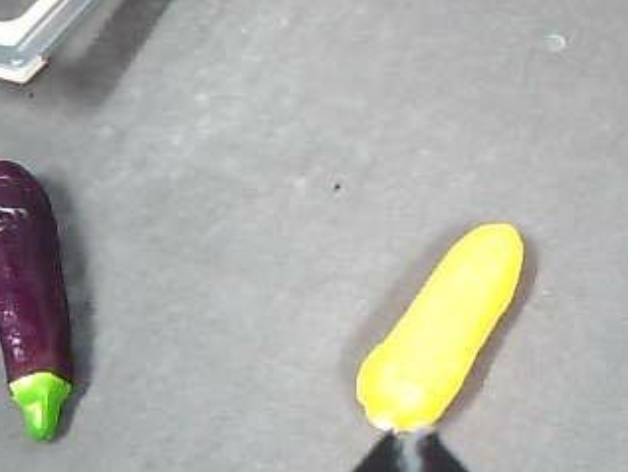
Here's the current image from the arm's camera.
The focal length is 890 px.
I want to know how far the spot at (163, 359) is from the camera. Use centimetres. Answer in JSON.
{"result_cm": 48.6}
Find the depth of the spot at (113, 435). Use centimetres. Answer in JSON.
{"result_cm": 46.5}
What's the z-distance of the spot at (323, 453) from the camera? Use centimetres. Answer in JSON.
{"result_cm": 44.6}
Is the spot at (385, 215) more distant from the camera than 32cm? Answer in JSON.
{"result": true}
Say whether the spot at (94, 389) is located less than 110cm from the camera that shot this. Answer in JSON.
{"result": true}
